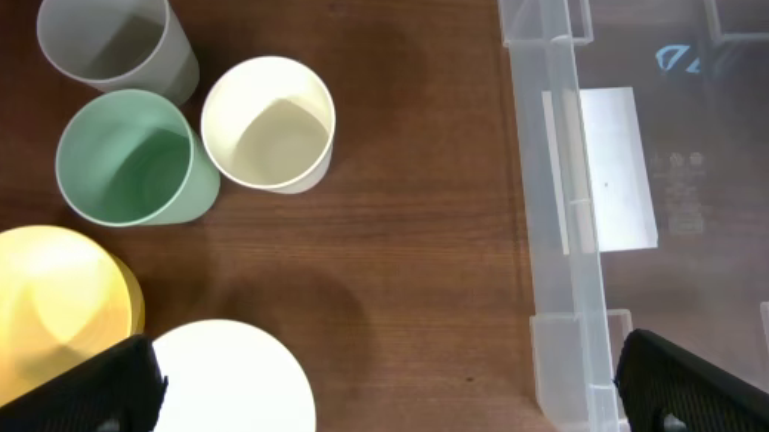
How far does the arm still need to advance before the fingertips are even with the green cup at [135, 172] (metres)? 0.232 m
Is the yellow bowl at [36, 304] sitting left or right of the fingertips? left
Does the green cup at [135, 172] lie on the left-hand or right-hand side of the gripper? left
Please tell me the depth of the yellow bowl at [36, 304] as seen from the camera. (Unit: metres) 0.325 m
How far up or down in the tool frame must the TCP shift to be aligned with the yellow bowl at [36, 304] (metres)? 0.141 m down
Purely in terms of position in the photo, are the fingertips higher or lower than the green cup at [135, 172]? lower
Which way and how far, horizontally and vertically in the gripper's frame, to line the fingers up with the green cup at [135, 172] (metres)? 0.180 m left / 0.063 m down
